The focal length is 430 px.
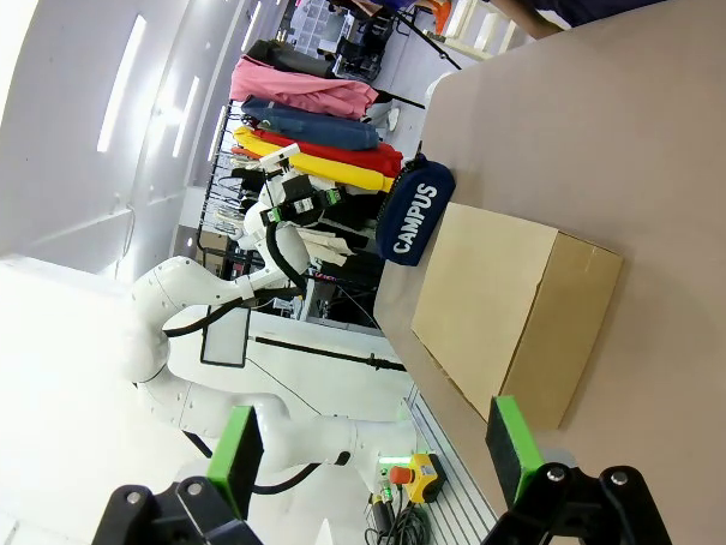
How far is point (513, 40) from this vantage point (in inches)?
86.22

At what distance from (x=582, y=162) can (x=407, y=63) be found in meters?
4.822

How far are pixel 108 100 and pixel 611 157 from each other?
3476mm

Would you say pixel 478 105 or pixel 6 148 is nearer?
pixel 478 105

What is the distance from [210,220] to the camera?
220.3 cm

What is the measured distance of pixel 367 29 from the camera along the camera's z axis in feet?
20.414

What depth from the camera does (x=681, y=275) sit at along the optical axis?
0.923 ft

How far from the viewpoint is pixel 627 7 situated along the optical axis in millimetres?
367

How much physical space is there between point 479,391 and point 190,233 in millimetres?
6537

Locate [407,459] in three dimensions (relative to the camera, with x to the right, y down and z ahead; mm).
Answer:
(99, 415, 908)

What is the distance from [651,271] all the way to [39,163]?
2.911 meters

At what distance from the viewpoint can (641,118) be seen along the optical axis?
1.130ft

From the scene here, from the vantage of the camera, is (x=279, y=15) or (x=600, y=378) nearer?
(x=600, y=378)

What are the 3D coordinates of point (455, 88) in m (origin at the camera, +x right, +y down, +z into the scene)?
(0.192, -0.386, 0.844)

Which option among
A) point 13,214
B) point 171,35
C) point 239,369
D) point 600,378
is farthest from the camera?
point 171,35

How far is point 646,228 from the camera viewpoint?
32.7 cm

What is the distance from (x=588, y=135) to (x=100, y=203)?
3.673m

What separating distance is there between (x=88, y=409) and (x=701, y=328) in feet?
6.255

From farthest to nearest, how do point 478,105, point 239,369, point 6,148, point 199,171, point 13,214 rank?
point 199,171
point 13,214
point 6,148
point 239,369
point 478,105

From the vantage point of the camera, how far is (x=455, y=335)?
0.465 metres

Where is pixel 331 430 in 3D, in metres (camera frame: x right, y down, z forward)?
(-0.067, 0.337, 0.889)

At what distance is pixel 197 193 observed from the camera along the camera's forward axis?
20.249ft

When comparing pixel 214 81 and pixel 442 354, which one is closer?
pixel 442 354
